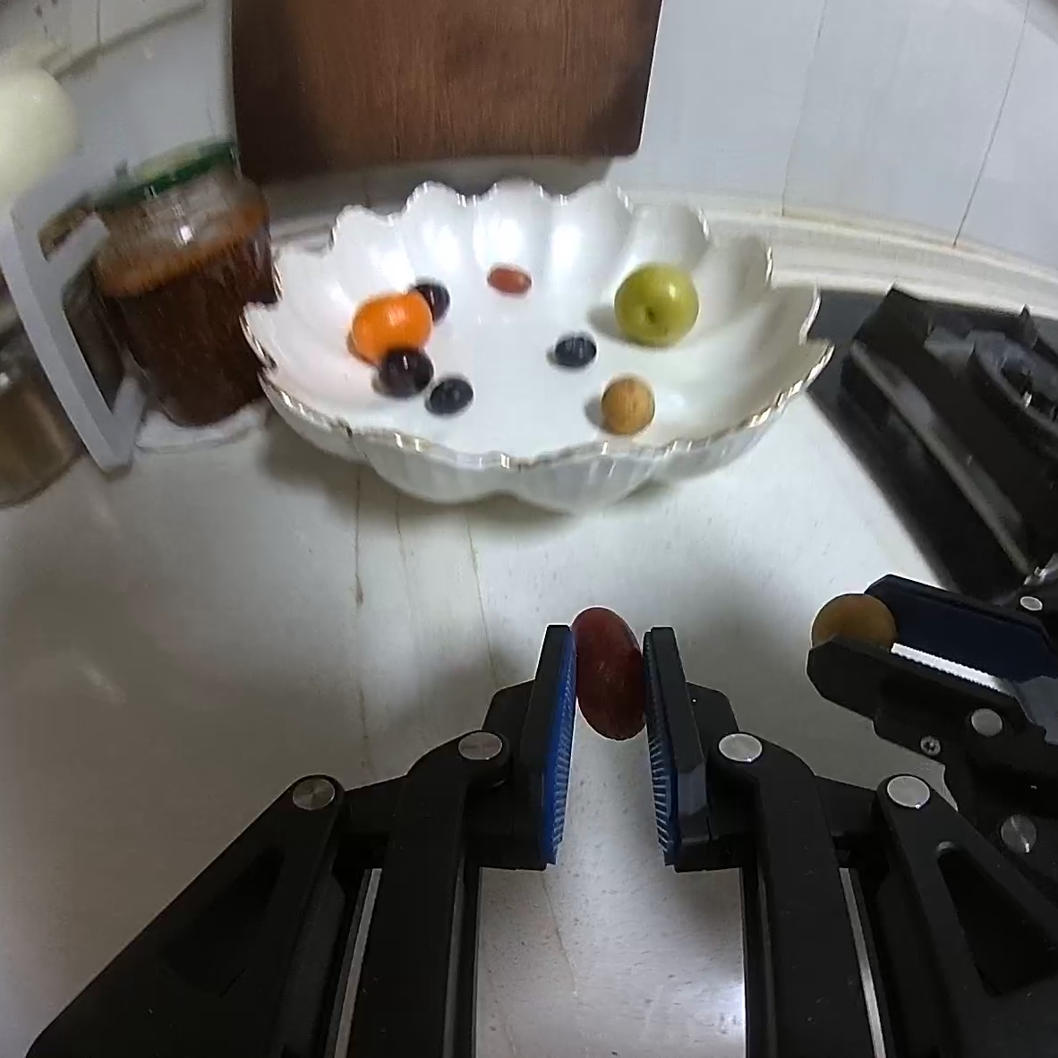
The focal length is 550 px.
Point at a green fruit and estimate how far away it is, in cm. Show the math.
Pixel: (657, 304)
Endpoints: (614, 304), (698, 304)
Size in the image = 698 - 614 = 84 px
True size ≈ 4.7 cm
Depth = focal length · true size / size in the image = 550 · 4.7 / 84 = 30.8 cm
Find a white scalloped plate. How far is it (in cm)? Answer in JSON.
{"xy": [527, 438], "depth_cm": 25.4}
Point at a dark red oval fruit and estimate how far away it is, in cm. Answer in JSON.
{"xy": [607, 652], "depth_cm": 12.2}
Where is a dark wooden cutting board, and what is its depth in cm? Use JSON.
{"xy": [478, 62], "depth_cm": 24.9}
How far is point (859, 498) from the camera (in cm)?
26.5
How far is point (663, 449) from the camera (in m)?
0.18
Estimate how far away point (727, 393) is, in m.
0.28
